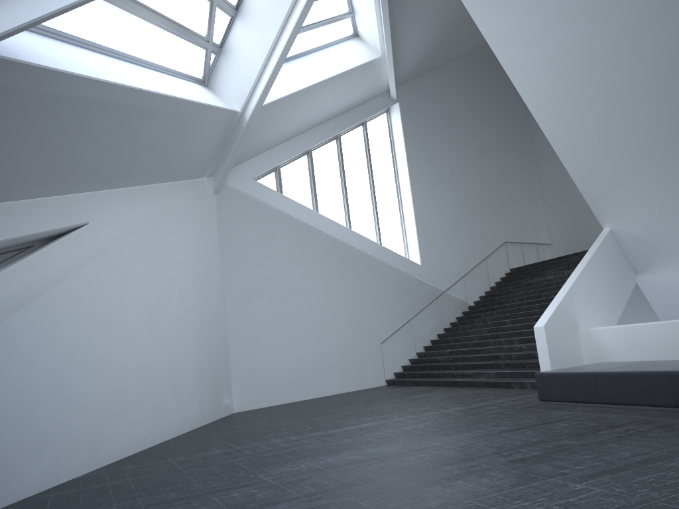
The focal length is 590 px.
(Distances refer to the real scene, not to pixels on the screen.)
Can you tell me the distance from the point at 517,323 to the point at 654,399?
9.48 m

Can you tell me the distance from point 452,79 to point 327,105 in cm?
789

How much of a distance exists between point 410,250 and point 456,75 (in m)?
8.02

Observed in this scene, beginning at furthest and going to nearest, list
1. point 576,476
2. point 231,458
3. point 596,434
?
point 231,458, point 596,434, point 576,476

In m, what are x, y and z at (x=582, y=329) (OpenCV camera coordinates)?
(5.43, 1.68, 13.15)

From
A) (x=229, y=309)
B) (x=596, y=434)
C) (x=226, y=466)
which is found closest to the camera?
(x=596, y=434)

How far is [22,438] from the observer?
6.86m

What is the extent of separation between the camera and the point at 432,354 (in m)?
18.1

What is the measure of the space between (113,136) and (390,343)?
37.9 feet

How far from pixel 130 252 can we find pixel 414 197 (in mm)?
12096

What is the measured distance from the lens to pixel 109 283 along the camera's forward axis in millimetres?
9312

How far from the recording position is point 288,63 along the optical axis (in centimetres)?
1590

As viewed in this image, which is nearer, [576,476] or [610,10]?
[576,476]

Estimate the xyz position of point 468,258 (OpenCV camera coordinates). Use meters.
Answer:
(4.75, 0.16, 21.66)

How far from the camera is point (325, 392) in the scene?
1633 cm

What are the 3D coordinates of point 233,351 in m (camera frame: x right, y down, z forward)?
(-2.66, 2.43, 14.72)

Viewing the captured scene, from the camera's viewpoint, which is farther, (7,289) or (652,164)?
(652,164)

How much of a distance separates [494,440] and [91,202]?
702 cm

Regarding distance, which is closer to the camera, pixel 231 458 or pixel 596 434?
pixel 596 434

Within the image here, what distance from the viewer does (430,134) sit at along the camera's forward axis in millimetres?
21626

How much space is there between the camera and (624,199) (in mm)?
14918

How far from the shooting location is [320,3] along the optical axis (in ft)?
49.9

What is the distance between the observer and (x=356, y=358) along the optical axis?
17.3 meters
